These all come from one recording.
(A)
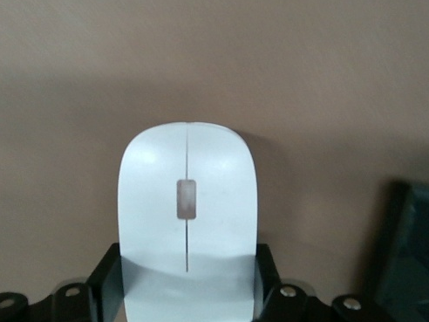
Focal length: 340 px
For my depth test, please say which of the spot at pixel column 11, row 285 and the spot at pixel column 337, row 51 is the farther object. That would be the spot at pixel column 11, row 285.
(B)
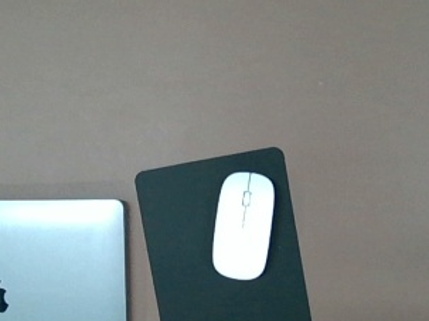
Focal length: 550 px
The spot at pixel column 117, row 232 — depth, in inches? Estimated at 23.5 inches.
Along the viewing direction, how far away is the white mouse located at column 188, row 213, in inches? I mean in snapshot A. Roughly 5.2 inches from the viewpoint.
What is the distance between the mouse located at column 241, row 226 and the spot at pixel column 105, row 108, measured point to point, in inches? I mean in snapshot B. Close to 7.8 inches.
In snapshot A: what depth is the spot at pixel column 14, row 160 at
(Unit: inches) Roughly 6.4 inches.
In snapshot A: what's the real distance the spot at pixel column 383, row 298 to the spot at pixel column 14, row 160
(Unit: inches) 7.3 inches
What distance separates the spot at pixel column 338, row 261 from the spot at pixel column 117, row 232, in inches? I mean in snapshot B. That's roughly 9.5 inches.
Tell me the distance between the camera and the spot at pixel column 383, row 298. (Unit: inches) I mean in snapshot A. It's 6.1 inches away.
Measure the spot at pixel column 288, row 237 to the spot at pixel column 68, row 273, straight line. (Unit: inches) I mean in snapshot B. Roughly 9.6 inches.
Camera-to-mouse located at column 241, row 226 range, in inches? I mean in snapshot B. The camera is 22.4 inches from the mouse located at column 241, row 226.
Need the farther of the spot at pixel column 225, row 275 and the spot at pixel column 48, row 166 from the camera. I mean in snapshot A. The spot at pixel column 48, row 166, it's more distant.
